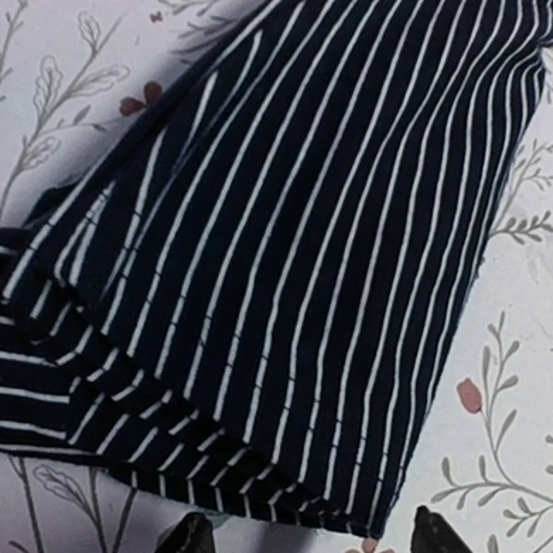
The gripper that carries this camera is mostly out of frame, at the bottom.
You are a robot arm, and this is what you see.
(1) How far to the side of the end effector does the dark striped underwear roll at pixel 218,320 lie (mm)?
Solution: 18 millimeters left
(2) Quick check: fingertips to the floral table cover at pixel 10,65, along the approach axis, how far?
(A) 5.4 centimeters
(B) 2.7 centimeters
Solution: (A)
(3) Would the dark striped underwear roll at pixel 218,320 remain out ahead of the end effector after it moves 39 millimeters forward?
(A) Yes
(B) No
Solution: (B)
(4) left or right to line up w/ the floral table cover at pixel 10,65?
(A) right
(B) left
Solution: (B)
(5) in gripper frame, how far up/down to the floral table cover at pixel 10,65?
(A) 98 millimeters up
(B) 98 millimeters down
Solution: (A)
